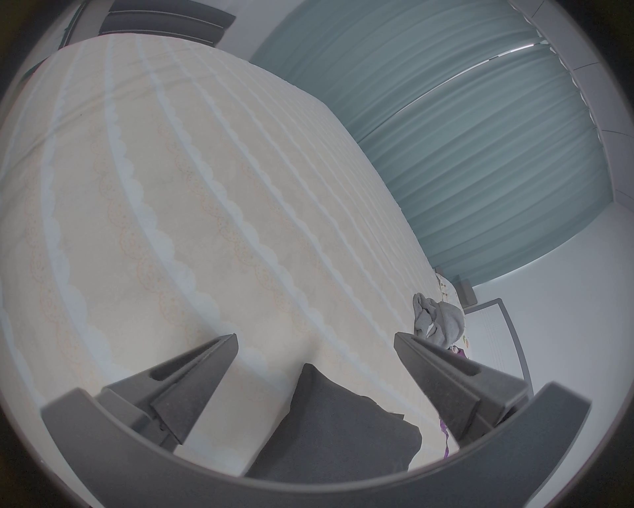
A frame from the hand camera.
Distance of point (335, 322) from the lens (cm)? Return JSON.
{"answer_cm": 20.2}
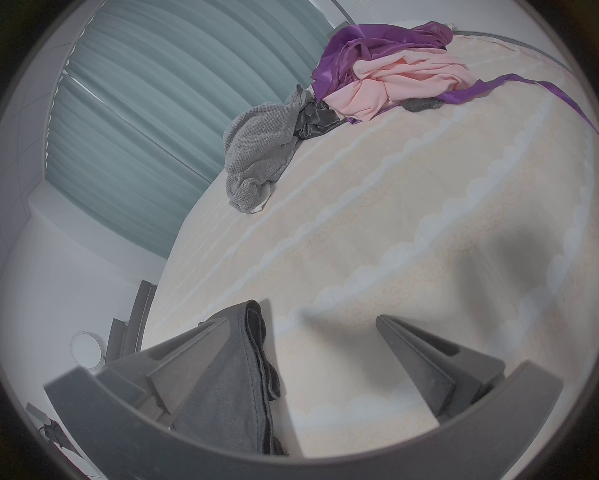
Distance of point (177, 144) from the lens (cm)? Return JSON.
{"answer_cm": 109.3}
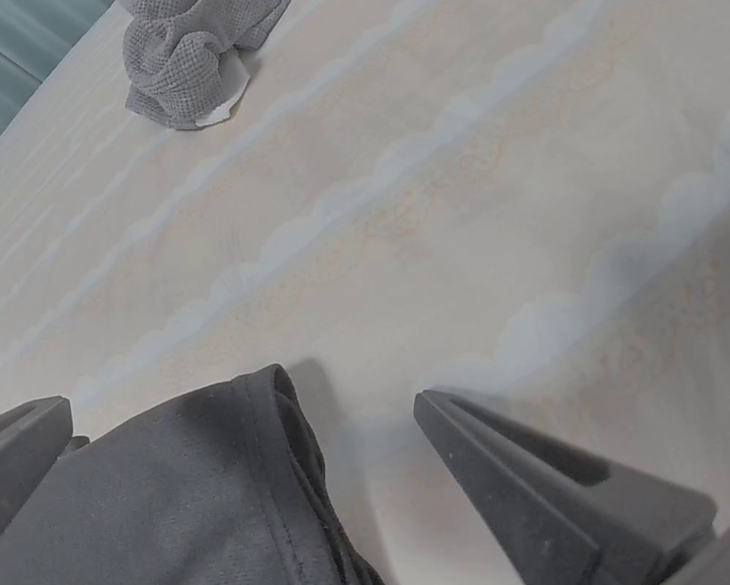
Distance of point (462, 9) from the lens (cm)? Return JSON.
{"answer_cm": 15.0}
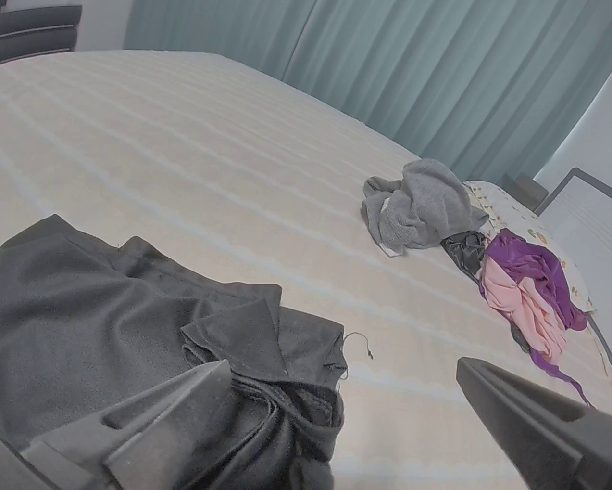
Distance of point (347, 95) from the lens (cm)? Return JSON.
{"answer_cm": 133.5}
